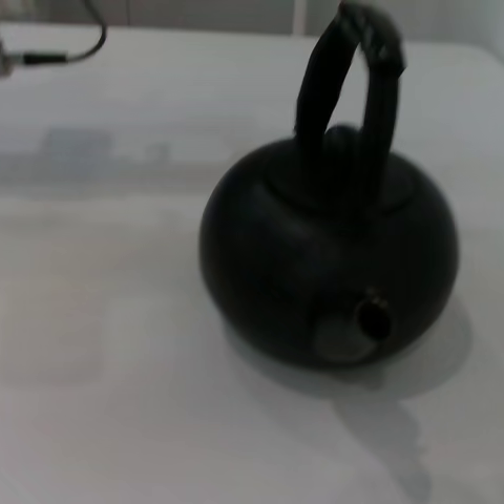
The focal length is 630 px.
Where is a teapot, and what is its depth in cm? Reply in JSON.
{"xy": [326, 264], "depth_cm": 26.6}
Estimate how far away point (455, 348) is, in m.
0.341
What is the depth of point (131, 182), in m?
0.437
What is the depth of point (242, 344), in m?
0.326
